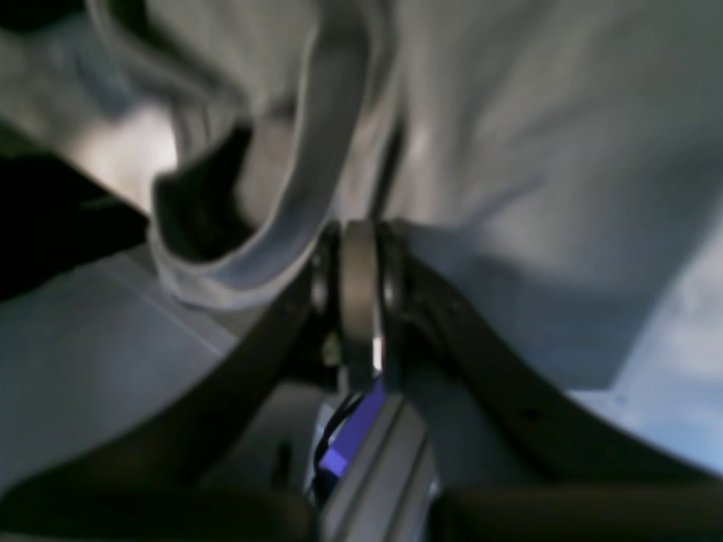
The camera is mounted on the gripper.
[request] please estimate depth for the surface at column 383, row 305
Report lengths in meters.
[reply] 0.094 m
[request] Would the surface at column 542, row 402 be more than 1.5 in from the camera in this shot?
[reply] Yep
